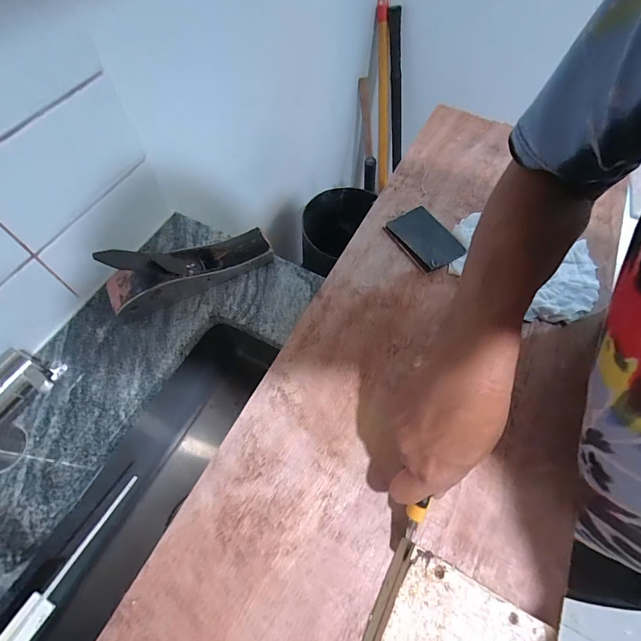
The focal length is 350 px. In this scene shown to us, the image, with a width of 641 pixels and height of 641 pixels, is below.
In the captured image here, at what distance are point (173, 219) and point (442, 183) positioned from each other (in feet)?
1.316

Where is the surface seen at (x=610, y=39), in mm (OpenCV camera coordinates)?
(170, -164, 206)

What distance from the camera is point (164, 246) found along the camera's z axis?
19.09 inches

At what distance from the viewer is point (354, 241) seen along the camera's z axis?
1.574 ft

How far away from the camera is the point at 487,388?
25.2 cm

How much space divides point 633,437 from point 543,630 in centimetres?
17.4

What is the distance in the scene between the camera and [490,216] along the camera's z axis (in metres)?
0.320

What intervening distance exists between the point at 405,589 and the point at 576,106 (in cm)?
38.2

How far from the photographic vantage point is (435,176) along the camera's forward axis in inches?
21.25

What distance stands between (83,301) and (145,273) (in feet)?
0.341

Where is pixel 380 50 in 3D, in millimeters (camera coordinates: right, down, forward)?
(147, -666, 872)

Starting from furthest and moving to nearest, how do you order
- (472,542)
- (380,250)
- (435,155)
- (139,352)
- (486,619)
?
(435,155), (380,250), (139,352), (472,542), (486,619)

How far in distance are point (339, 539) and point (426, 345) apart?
0.719 ft

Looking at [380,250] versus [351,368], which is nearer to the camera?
[351,368]

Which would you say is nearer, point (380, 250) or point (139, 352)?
point (139, 352)

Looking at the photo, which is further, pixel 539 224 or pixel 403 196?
pixel 403 196

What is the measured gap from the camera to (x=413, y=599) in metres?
0.281

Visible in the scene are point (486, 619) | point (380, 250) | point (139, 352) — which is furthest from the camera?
point (380, 250)

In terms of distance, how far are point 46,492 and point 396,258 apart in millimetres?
460

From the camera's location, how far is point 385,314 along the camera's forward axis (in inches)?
16.71

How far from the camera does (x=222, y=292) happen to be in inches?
17.92

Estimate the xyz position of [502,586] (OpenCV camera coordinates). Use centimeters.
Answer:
(15.6, 22.9, 30.3)

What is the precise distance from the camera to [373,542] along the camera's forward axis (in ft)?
1.041
